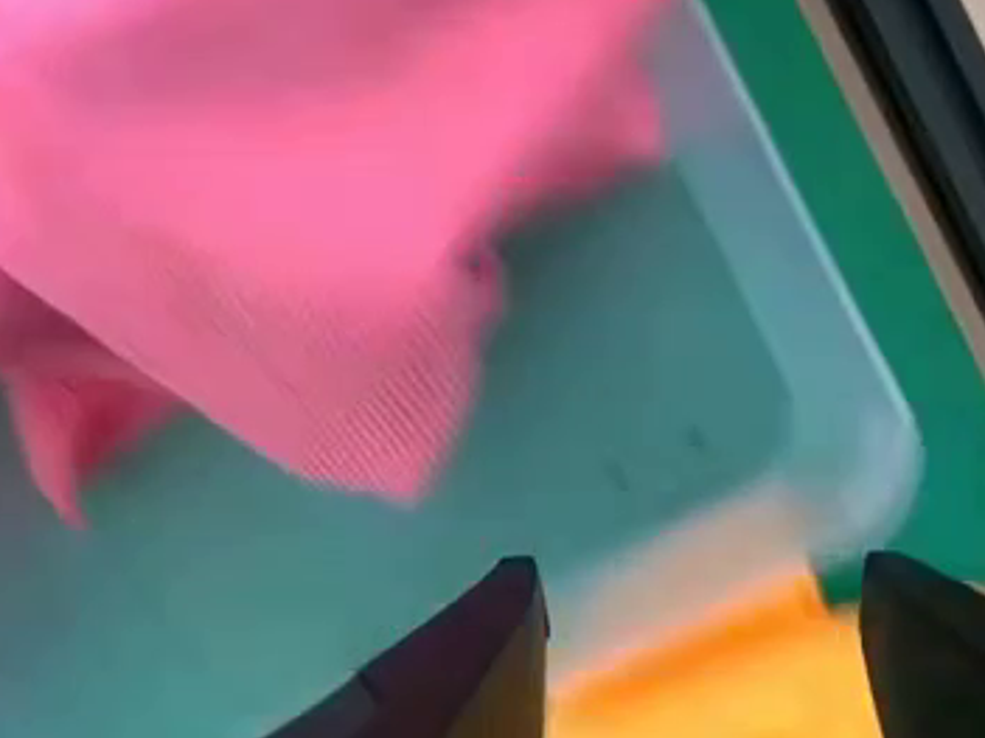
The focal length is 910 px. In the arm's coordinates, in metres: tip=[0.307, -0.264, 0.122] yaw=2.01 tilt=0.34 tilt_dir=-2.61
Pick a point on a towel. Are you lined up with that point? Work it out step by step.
Towel: at (169, 164)
Going straight down, the gripper lands at: (669, 518)
Offset right in the image ≈ -0.077 m
Offset up in the image ≈ 0.060 m
Image right, in the arm's axes = (cos(yaw), sin(yaw)) = (cos(2.01), sin(2.01)) = (-0.425, 0.905)
Image up, in the arm's axes = (-sin(yaw), cos(yaw)) = (-0.905, -0.425)
Move = offset right · image right + offset up · image up = -0.077 · (-0.425, 0.905) + 0.060 · (-0.905, -0.425) = (-0.022, -0.095) m
New position = tip + move = (0.307, -0.264) + (-0.022, -0.095) = (0.285, -0.359) m
Length of the move = √((-0.022)² + (-0.095)²) = 0.098 m
Lined up (within 0.02 m)? 0.098 ≥ 0.02, so no
